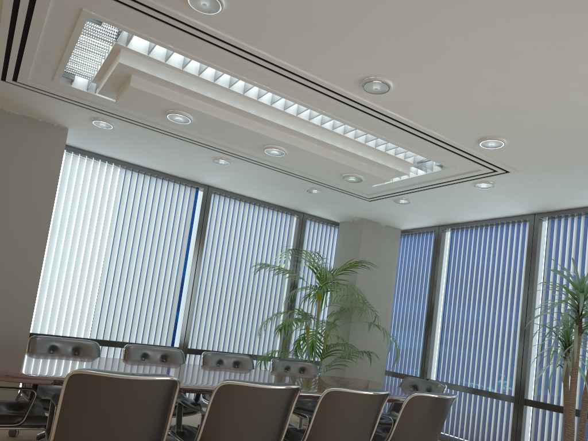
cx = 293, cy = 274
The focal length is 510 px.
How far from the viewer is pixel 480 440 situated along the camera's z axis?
6.46 meters

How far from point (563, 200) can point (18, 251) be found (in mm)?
5888

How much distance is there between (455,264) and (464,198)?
154 centimetres

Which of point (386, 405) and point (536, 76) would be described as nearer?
point (536, 76)

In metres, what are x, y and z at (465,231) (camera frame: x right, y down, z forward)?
(2.48, -0.62, 7.33)

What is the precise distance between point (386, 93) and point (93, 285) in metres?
4.33

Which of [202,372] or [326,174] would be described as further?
[326,174]

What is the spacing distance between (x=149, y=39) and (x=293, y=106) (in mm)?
1349

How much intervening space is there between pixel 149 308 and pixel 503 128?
4723 mm

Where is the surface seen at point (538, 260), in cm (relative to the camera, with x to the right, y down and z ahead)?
(300, -16, 619)

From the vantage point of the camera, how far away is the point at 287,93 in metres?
3.98

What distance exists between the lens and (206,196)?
23.1ft

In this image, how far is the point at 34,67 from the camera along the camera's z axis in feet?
13.5

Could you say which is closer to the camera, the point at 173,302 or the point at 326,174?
the point at 326,174

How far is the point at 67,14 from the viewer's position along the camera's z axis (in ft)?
10.8

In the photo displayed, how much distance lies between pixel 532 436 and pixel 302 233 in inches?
164

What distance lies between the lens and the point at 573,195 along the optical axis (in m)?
5.44

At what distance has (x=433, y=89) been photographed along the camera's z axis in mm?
3612

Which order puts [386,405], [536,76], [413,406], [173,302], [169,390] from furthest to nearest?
[386,405] > [173,302] > [413,406] > [536,76] > [169,390]

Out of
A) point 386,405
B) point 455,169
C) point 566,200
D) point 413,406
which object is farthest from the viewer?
point 386,405

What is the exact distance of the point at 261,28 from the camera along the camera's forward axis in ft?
10.3

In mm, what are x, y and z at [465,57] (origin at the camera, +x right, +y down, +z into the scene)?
(1075, -1354, 3164)

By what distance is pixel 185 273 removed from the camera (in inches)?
276
